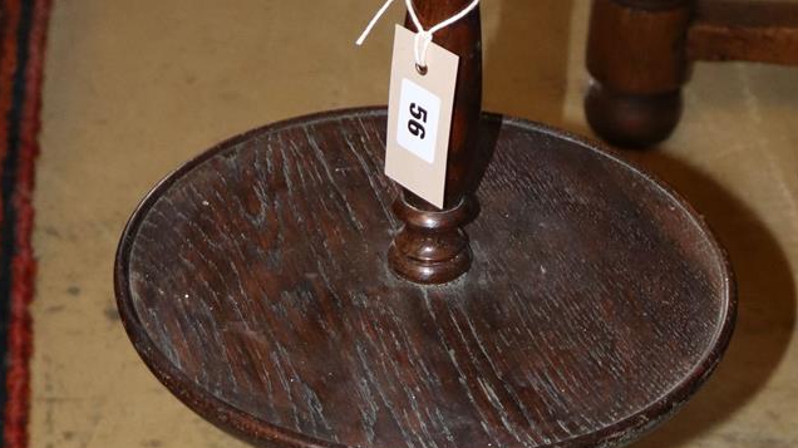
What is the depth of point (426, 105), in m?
1.156
